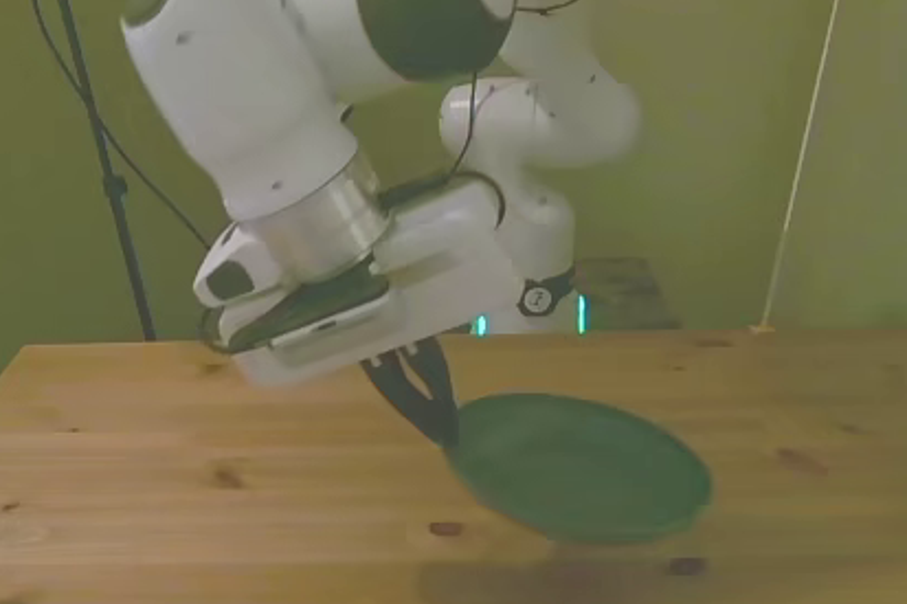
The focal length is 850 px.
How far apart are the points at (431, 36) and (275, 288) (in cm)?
17.3
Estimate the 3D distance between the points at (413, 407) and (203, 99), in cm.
25.1
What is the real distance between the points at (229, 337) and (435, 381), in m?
0.140
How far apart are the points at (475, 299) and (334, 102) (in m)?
0.145
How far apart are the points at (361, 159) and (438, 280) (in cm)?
8.4
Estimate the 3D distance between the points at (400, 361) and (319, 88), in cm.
18.3
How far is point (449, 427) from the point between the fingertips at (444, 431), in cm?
1.9
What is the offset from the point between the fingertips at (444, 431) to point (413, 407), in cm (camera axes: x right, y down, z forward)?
-2.3, -1.8, -2.7
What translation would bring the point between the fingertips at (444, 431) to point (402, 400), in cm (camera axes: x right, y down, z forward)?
-3.0, -2.2, -2.9
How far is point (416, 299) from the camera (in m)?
0.528
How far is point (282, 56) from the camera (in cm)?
43.9
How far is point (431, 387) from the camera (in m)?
0.581
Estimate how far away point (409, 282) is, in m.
0.521
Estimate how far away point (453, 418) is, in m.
0.612
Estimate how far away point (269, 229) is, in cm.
47.8
